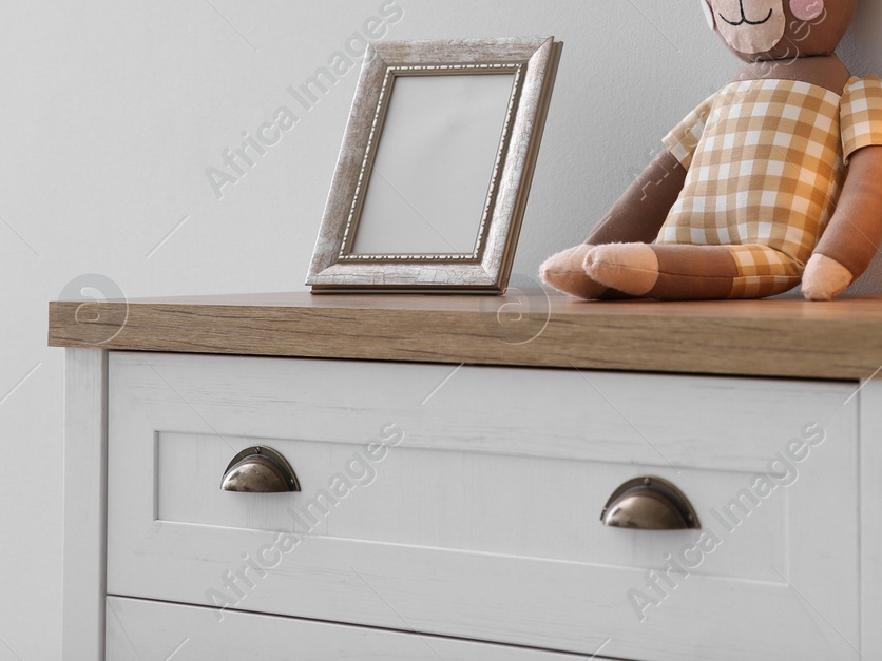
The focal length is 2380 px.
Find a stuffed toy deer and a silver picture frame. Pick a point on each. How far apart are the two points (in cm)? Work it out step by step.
Stuffed toy deer: at (782, 110), depth ≈ 181.9 cm
Silver picture frame: at (447, 176), depth ≈ 191.9 cm
Offset across the image ≈ 27.2 cm
Depth offset = 191.9 - 181.9 = 10.0 cm
Straight-line distance = sqrt(offset across the image^2 + depth offset^2) = sqrt(27.2^2 + 10.0^2) = 29.0 cm
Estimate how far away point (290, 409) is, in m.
1.656
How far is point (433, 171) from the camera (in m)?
1.928
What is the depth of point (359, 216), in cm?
193.1
